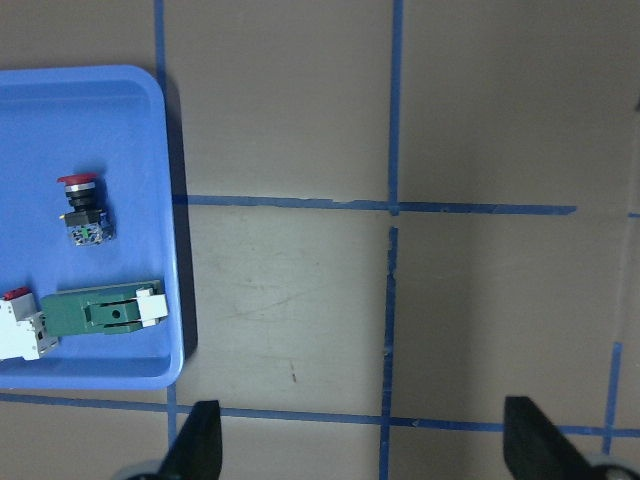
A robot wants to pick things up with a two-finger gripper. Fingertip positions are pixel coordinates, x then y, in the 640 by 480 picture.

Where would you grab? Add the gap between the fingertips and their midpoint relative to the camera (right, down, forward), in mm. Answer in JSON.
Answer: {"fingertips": [[63, 209], [114, 207]], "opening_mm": 54, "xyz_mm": [-238, -31, 466]}

